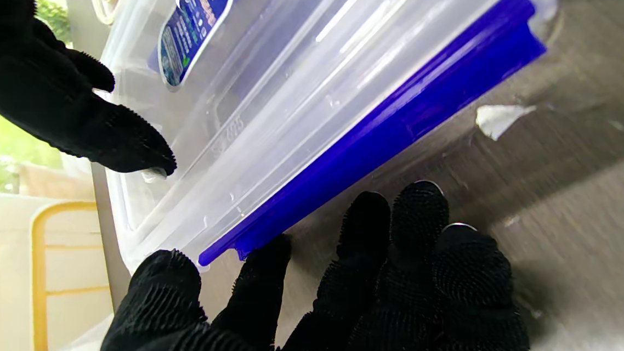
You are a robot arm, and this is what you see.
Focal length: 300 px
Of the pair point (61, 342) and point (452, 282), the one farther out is point (61, 342).
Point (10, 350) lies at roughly 10 inches from the camera.
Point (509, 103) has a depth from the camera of 4 inches.
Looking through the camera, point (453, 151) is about 4 inches away.
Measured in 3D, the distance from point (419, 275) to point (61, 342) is 15 inches.
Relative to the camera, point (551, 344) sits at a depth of 4 inches.
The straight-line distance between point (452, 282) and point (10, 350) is 15 inches.
